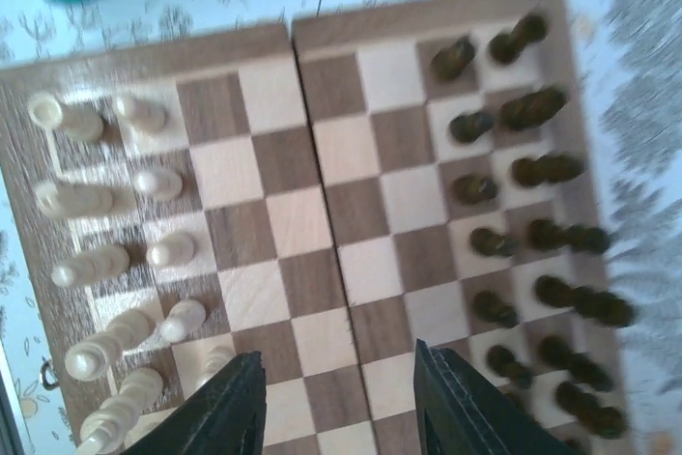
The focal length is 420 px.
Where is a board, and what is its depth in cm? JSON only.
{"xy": [315, 234], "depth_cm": 20.4}
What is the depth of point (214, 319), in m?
0.202
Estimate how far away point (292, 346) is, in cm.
20.6
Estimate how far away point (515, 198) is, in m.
0.215
